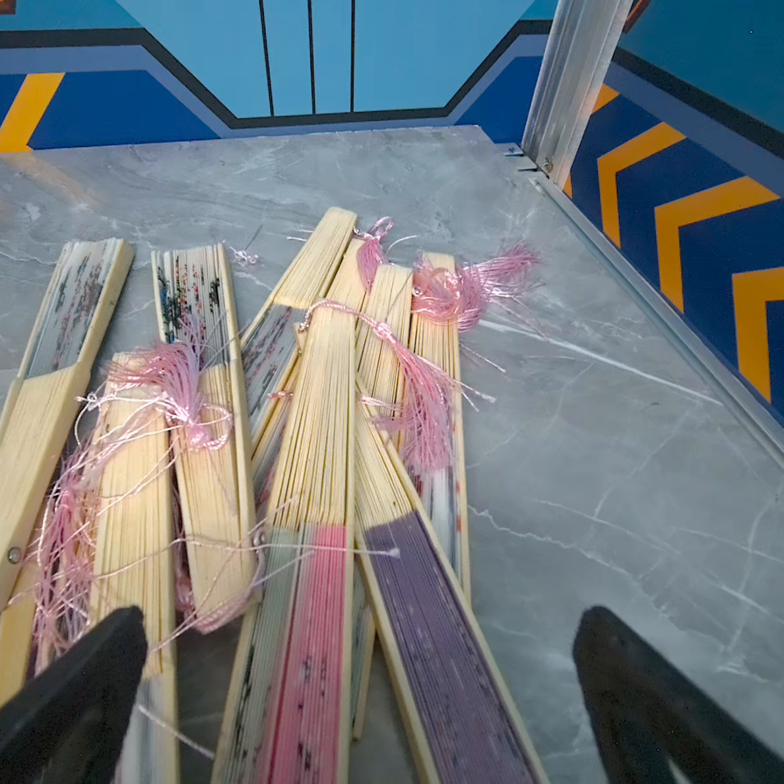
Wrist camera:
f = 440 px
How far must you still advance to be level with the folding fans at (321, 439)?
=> About 0.080 metres.
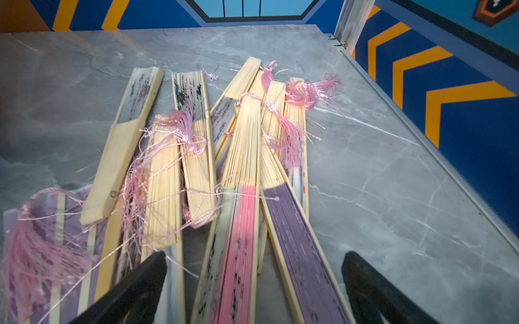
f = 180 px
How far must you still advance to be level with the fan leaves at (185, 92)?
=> About 0.175 metres.
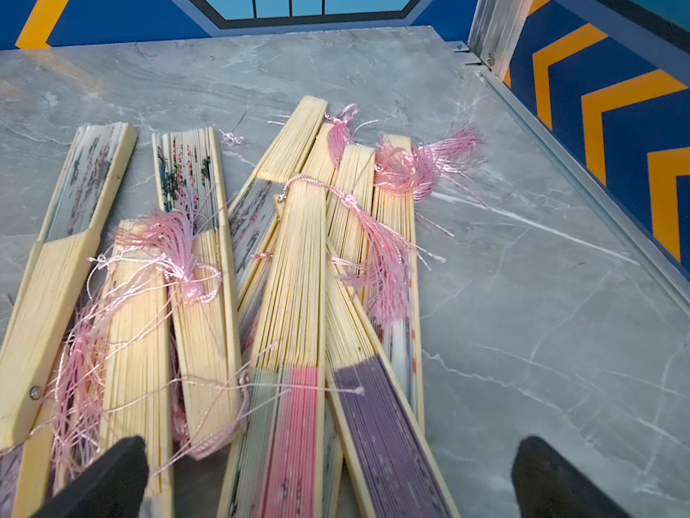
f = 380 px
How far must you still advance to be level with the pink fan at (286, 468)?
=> About 0.020 metres.
